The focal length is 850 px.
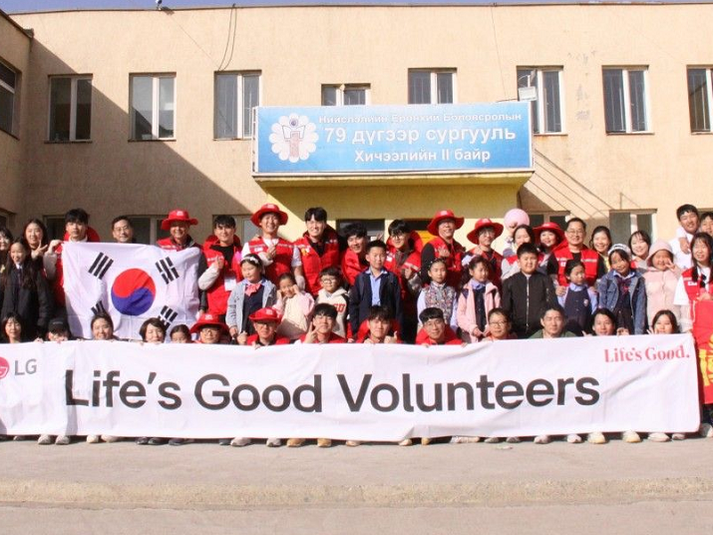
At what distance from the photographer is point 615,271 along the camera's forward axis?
369 inches

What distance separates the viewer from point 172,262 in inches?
383

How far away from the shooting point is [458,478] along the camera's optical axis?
6.63m

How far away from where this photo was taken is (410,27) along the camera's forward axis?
19.0 meters

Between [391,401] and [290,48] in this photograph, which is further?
[290,48]

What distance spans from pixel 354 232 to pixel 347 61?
9.96m

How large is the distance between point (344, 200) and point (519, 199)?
12.6ft

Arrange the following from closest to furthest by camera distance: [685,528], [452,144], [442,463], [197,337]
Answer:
[685,528]
[442,463]
[197,337]
[452,144]

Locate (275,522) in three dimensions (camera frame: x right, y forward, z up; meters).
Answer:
(-0.54, 5.71, -1.70)

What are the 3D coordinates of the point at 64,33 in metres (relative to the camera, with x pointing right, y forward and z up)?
(-6.70, 19.08, 5.36)

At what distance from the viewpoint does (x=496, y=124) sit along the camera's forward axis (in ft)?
54.5

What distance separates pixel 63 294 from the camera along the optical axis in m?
9.50

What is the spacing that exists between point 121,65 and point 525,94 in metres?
9.02

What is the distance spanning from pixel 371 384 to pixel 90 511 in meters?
3.09

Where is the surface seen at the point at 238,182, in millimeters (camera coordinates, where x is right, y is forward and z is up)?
(-2603, 18619, 1886)

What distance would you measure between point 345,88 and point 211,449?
40.7ft

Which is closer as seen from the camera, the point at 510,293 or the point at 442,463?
the point at 442,463

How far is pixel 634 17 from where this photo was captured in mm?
19072

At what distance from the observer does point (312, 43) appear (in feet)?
62.0

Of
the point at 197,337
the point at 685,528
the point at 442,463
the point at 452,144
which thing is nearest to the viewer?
the point at 685,528

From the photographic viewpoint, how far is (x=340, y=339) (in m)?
8.72

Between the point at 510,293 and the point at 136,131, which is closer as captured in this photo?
the point at 510,293

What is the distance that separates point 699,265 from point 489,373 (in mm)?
2807
